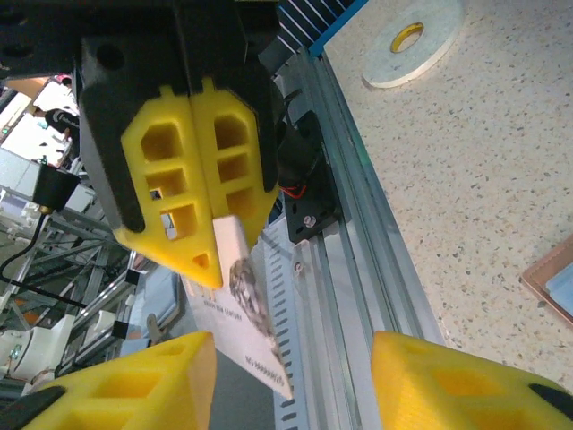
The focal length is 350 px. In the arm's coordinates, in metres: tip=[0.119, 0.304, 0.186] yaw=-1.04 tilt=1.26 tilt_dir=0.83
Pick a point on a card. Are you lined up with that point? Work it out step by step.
Card: pixel (246, 309)
Where the gripper would land if lowered straight down: (513, 425)
Offset right in the picture ≈ -0.016 m
Offset up in the picture ≈ 0.015 m
Picture right, in the arm's axes = (cos(yaw), sin(yaw)) = (cos(-1.04), sin(-1.04)) = (0.506, -0.862)
Picture up, in the arm's axes = (-sin(yaw), cos(yaw)) = (0.862, 0.506)
Move = offset right × picture right + offset up × picture up = -0.016 × (0.506, -0.862) + 0.015 × (0.862, 0.506) = (0.005, 0.021) m
New position = tip + move = (0.119, 0.304) + (0.005, 0.021) = (0.124, 0.325) m
Distance to move = √(0.005² + 0.021²) = 0.022 m
Lined up (within 0.02 m)? 0.022 ≥ 0.02, so no
